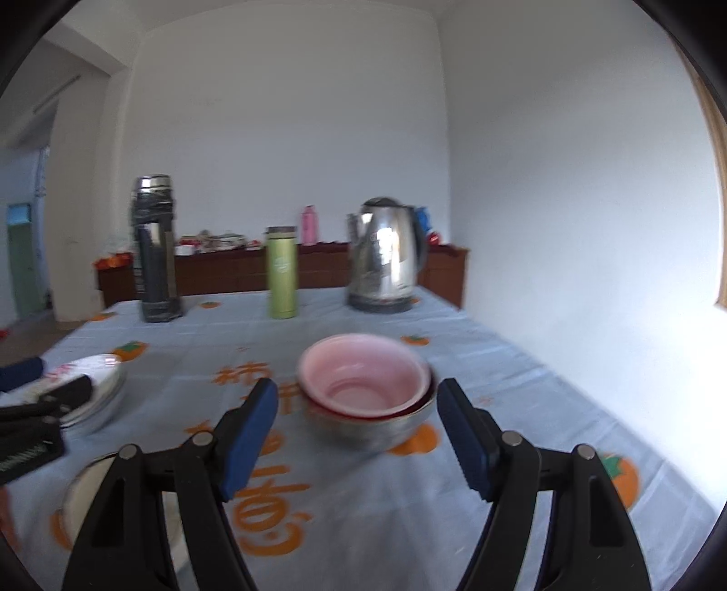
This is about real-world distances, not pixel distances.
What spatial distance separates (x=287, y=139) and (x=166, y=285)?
2.301 metres

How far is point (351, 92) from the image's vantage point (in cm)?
211.5

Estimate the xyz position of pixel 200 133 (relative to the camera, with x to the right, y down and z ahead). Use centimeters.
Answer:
(-151.5, -173.6, 200.0)

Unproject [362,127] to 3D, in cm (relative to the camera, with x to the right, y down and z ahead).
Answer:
(7.4, -176.4, 226.2)

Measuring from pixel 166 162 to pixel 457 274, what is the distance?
121.21 inches

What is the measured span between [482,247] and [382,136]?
141.8cm

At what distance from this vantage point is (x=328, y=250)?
230.2cm

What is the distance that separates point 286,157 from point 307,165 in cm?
22.1

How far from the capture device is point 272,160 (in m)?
2.237

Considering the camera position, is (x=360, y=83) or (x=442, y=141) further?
(x=442, y=141)

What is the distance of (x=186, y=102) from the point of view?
1837 mm

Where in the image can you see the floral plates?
[98, 387]

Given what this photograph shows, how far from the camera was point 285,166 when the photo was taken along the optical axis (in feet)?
7.475

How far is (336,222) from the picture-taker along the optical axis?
8.279 ft

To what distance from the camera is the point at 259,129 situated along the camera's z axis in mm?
2110

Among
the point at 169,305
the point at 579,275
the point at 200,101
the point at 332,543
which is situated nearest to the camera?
the point at 332,543

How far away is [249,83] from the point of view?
1.910m

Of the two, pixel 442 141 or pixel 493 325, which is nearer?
pixel 493 325
